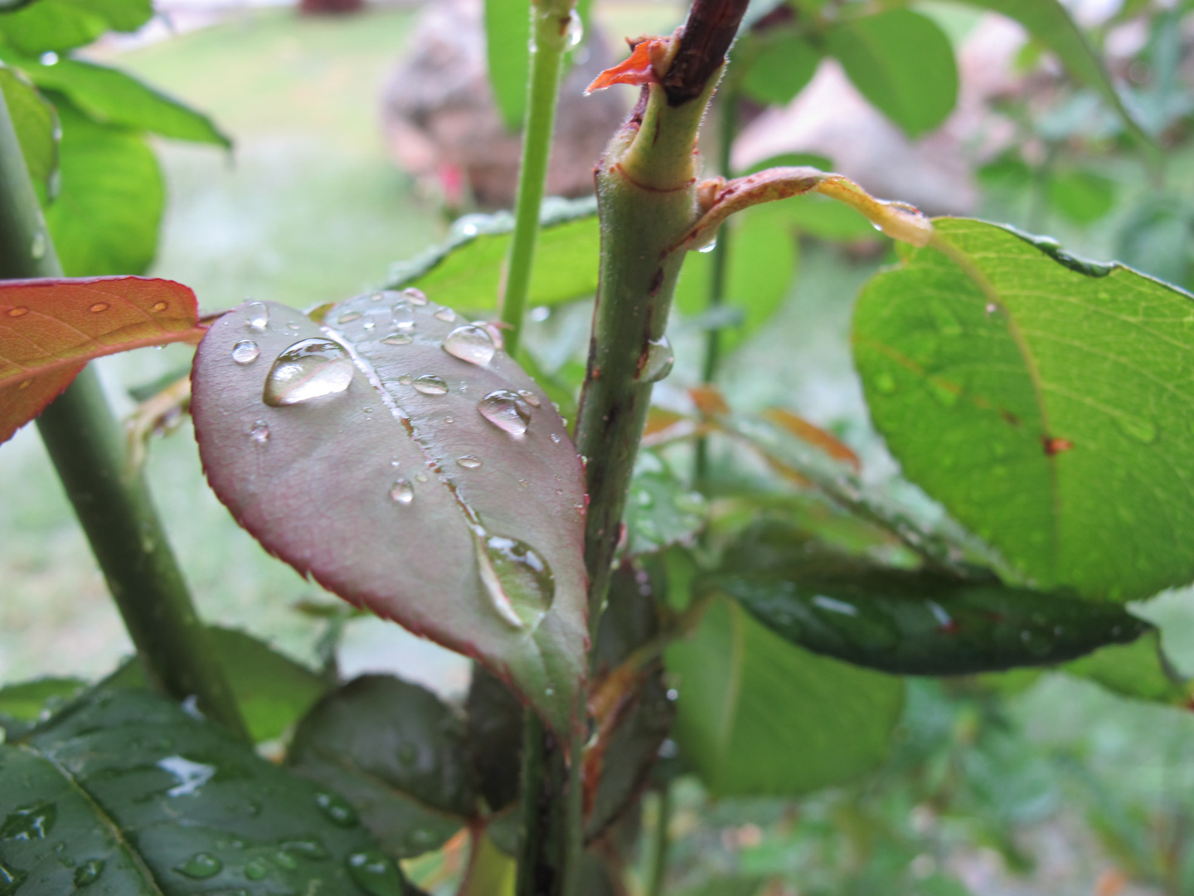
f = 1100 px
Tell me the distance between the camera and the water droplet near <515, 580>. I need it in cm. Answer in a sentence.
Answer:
Its depth is about 8.0 cm.
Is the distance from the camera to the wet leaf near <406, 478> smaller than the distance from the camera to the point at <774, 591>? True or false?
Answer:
True
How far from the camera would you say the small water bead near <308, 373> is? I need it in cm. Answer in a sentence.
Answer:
I'd say 9.4 cm.
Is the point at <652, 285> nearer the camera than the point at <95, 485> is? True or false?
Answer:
True
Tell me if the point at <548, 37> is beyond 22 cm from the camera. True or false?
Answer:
False
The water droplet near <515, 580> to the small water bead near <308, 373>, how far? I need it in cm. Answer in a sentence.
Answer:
They're about 2.8 cm apart.
